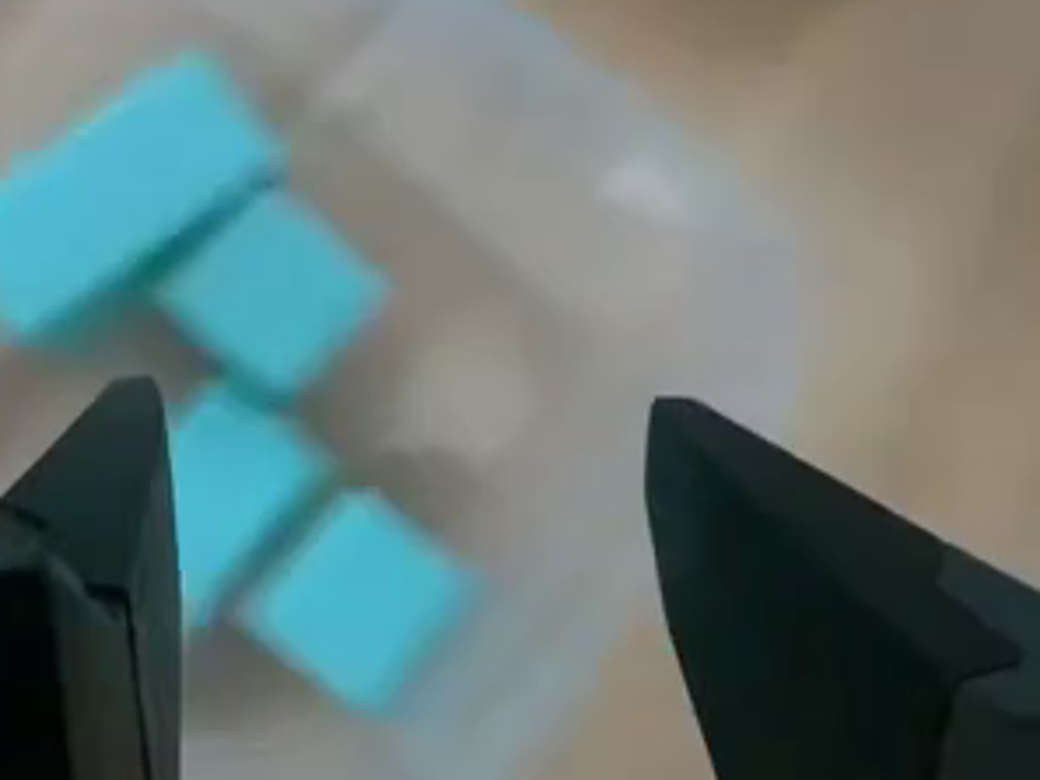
From this photo, how wide is the blue block seen at (358, 603)?
1) 211mm
2) 31mm
3) 111mm
4) 58mm
Answer:
2
Tell me how far it is between the teal block seen at (57, 232) and the blue block seen at (358, 603).
1) 86mm
2) 43mm
Answer:
1
Estimate the distance between the camera and the teal block seen at (57, 232).
1) 301mm
2) 438mm
3) 207mm
4) 142mm
Answer:
3
Range to the blue block seen at (358, 603)?
1) 654mm
2) 1176mm
3) 364mm
4) 202mm
Answer:
4
